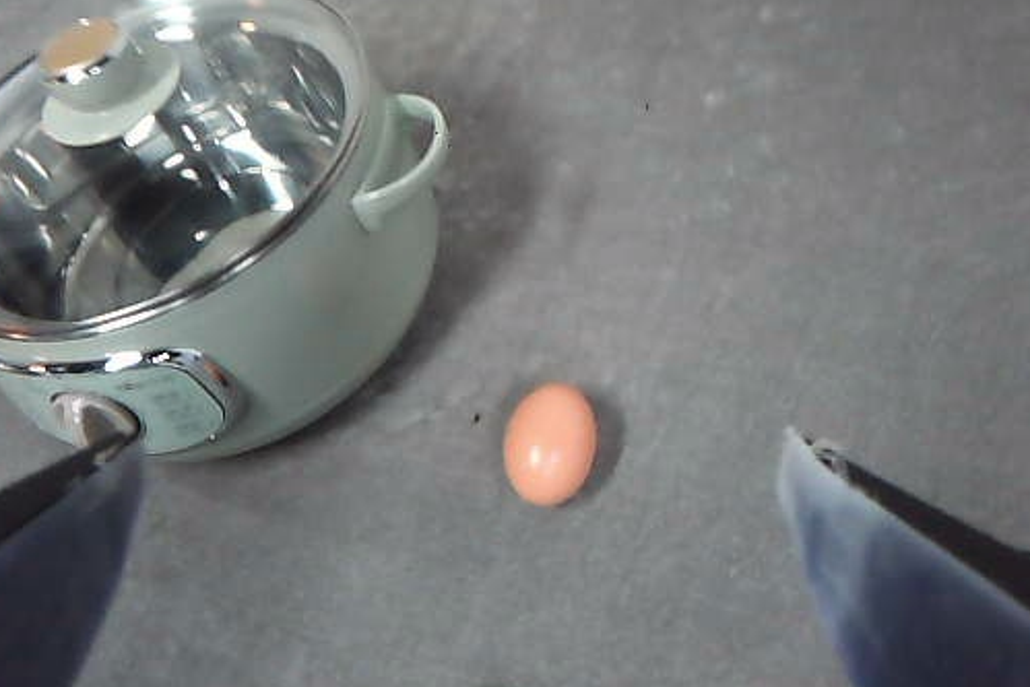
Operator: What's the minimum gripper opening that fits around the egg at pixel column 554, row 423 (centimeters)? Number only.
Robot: 4.1
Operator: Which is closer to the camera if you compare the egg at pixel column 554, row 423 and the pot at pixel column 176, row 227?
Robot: egg
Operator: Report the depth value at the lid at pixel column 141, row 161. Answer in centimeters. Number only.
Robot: 53.0
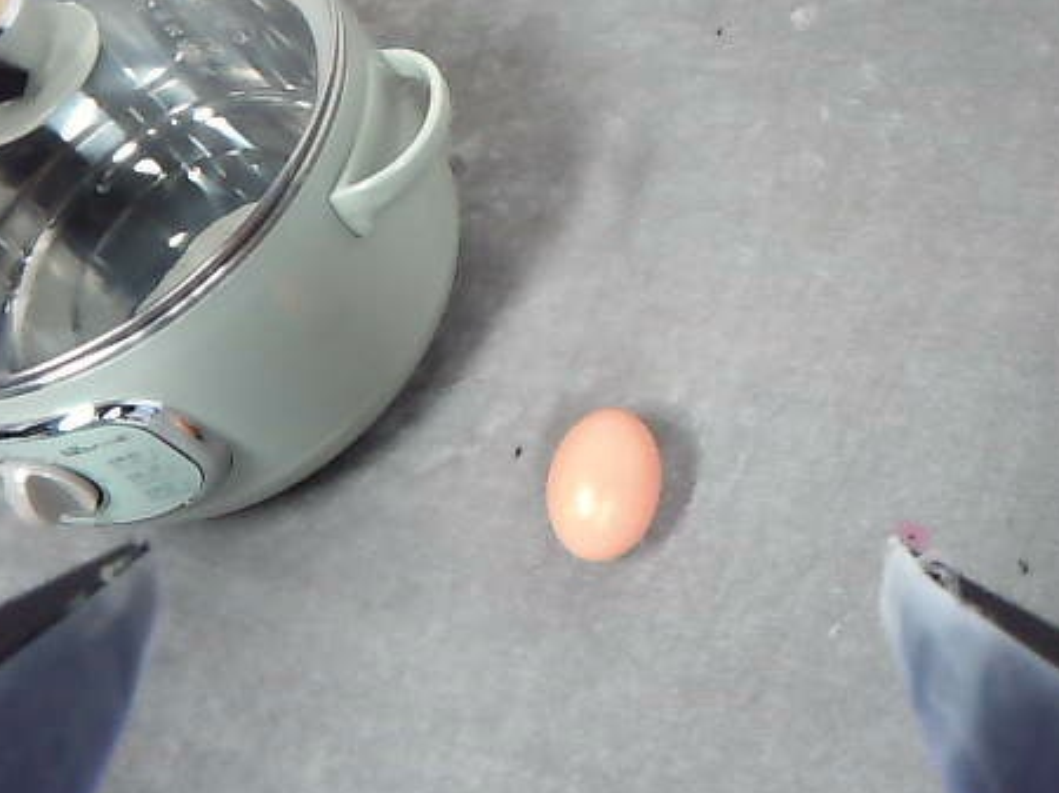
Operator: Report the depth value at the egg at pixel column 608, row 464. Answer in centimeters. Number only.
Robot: 38.6
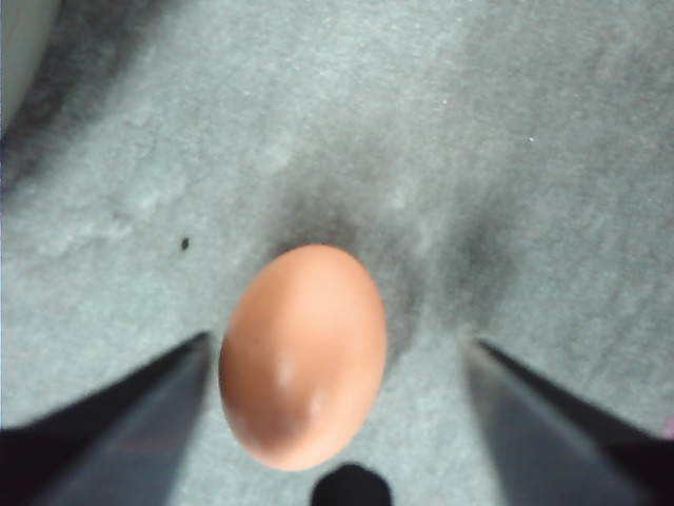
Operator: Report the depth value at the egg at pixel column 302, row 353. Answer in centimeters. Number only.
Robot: 11.4
